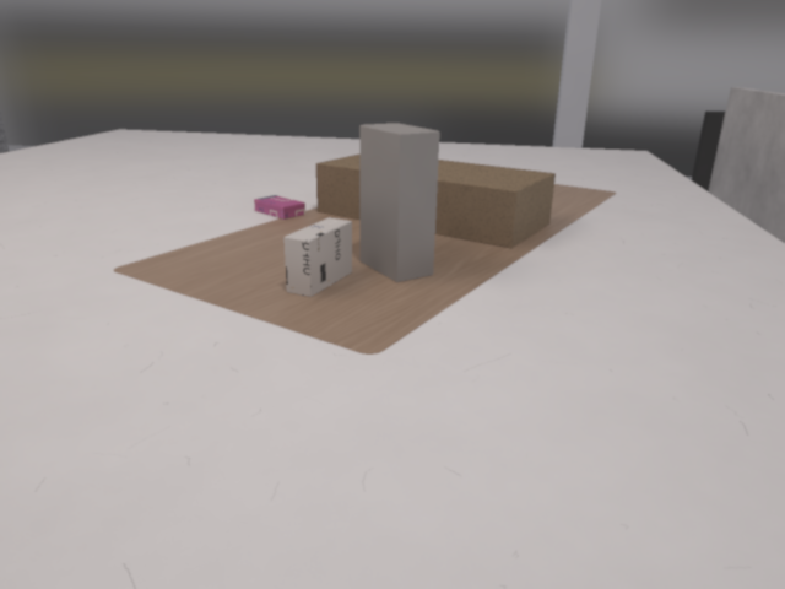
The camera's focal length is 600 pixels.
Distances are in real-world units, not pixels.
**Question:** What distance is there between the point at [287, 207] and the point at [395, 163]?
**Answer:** around 24.3 centimetres

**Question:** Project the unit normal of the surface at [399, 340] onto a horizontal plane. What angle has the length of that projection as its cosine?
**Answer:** around 89°

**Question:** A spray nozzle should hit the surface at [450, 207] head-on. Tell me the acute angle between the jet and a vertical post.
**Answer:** around 90°

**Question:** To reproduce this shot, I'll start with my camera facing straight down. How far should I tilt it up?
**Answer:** around 68°

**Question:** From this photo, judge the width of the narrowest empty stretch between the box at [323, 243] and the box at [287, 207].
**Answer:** around 17.4 centimetres

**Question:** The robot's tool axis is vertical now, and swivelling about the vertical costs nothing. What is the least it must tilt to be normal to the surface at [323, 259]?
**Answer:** around 90°

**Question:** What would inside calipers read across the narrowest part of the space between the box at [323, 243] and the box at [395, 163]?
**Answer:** around 2.0 centimetres

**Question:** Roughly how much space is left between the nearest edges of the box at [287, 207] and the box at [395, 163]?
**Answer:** around 17.0 centimetres

